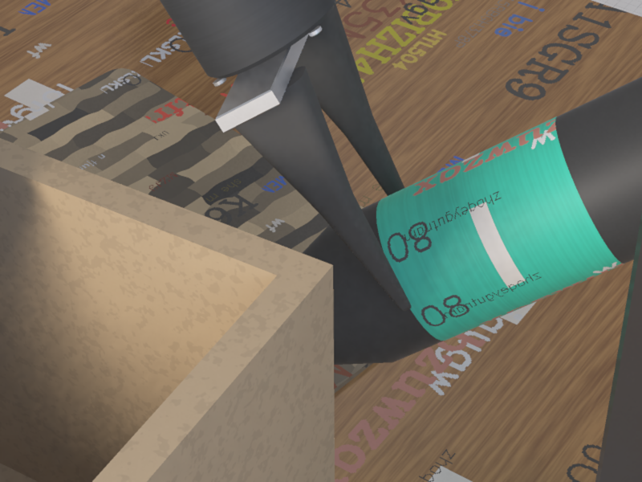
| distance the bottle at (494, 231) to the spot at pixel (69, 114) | 0.335 metres. |
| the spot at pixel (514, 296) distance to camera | 0.538 metres. |
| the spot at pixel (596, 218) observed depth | 0.515 metres. |
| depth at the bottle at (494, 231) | 0.525 metres. |
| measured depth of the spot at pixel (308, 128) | 0.496 metres. |
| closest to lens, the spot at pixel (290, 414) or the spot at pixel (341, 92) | The spot at pixel (290, 414). |
